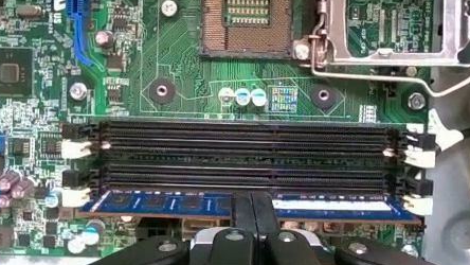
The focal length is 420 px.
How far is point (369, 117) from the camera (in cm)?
19.5
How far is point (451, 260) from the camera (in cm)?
20.8
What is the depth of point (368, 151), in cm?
19.1
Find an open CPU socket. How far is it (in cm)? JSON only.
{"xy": [248, 9], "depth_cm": 19.2}
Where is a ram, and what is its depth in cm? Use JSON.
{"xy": [159, 205], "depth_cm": 17.9}
